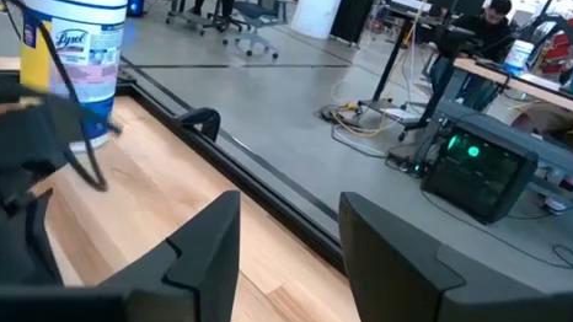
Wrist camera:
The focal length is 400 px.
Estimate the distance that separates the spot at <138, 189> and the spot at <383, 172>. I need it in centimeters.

Straight line: 259.3 cm.

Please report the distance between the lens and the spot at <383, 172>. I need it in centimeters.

The spot at <383, 172> sits about 290.0 cm away.

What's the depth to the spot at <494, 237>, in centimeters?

The spot at <494, 237> sits about 254.8 cm away.

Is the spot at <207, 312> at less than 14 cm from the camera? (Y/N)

Y

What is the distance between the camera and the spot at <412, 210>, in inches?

Its depth is about 99.8 in.

